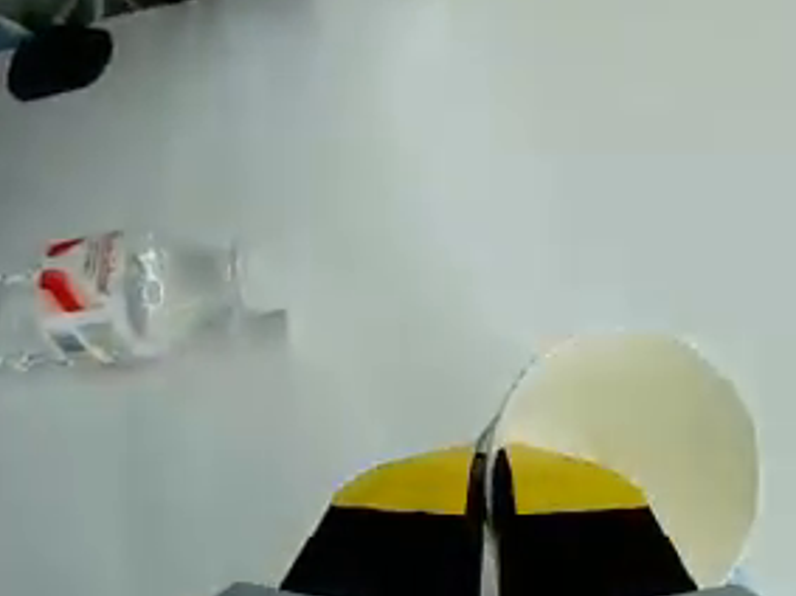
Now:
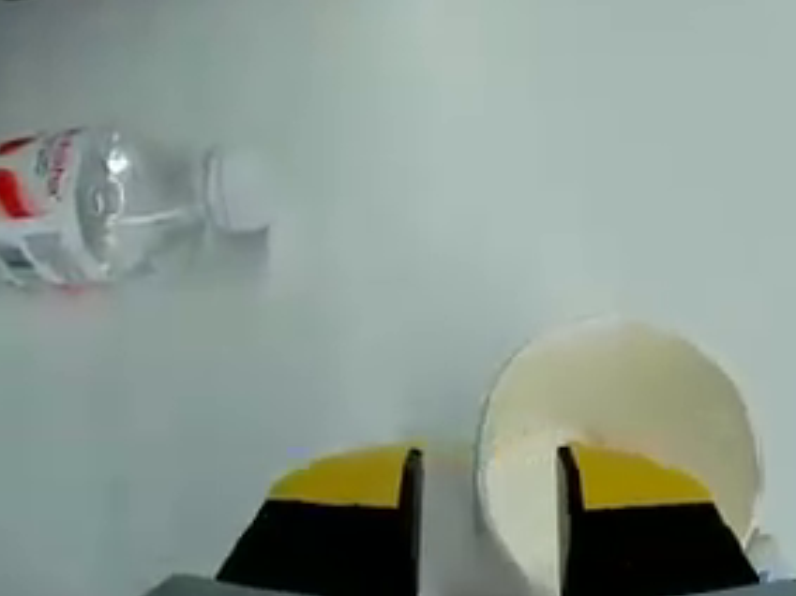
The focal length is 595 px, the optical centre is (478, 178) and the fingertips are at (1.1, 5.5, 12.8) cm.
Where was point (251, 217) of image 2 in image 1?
[273, 300]
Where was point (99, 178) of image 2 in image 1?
[141, 274]
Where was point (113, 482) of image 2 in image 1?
[157, 528]
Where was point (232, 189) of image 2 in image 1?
[255, 279]
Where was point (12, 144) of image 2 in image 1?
[61, 246]
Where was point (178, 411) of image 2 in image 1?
[220, 463]
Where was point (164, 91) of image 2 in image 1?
[183, 185]
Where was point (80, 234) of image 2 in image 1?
[128, 321]
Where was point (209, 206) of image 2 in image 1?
[237, 293]
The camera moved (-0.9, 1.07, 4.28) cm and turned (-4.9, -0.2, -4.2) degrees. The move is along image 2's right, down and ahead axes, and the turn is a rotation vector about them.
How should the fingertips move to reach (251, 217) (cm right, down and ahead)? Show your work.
Match in image 1: (273, 300)
Lens distortion: too large to triangulate
Depth ~ 20.6 cm
Right of the camera ~ -8.3 cm
Down from the camera ~ 1.4 cm
Offset = (right, down, depth) - fingertips = (-8.3, 1.4, 20.6) - (1.1, 5.5, 12.8) = (-9.4, -4.1, 7.8) cm
If I closed now, would that point be between the fingertips? no
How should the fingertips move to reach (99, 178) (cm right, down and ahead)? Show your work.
Match in image 1: (141, 274)
Lens distortion: too large to triangulate
Depth ~ 17.9 cm
Right of the camera ~ -13.4 cm
Down from the camera ~ 0.0 cm
Offset = (right, down, depth) - fingertips = (-13.4, 0.0, 17.9) - (1.1, 5.5, 12.8) = (-14.5, -5.5, 5.1) cm
If I closed now, would that point be between the fingertips? no
